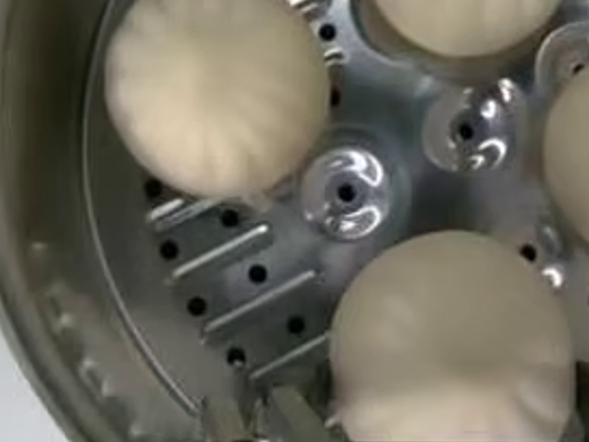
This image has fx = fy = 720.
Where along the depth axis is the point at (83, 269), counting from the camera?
10.0in
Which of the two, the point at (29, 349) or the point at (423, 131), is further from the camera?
The point at (423, 131)
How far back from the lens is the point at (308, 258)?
10.7in
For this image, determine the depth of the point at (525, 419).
8.7in
